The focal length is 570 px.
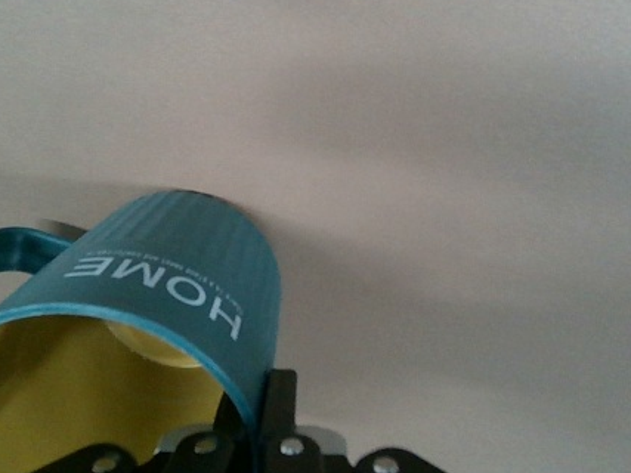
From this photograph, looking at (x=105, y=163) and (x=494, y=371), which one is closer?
(x=105, y=163)

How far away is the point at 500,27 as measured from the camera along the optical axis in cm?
18.6

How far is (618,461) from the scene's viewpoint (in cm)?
26.2

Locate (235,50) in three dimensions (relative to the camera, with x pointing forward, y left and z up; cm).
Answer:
(19.2, 2.7, 6.4)

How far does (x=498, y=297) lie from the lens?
9.03 inches

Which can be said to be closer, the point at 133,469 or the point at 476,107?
the point at 133,469

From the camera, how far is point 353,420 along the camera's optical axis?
0.257 metres

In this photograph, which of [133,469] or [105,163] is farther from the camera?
[105,163]

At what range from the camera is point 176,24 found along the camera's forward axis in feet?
0.619

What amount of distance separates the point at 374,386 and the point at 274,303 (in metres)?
0.080

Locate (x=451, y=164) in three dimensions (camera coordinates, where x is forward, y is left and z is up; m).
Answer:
(0.207, -0.049, 0.026)

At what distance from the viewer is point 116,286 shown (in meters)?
0.135

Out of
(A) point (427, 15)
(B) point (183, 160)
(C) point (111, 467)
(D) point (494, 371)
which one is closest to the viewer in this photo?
(C) point (111, 467)

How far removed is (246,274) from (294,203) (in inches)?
1.86

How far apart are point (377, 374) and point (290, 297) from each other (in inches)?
2.03

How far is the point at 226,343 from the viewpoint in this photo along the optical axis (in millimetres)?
140

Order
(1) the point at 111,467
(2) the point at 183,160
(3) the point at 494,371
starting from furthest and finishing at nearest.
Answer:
(3) the point at 494,371 > (2) the point at 183,160 > (1) the point at 111,467

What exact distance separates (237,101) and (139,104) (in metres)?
0.035

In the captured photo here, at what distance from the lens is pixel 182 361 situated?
0.764 feet

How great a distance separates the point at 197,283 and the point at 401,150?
93 millimetres

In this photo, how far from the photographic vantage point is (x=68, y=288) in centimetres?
13.2

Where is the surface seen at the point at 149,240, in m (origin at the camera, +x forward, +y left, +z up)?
(0.160, 0.047, -0.001)

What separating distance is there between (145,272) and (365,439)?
15.8 cm
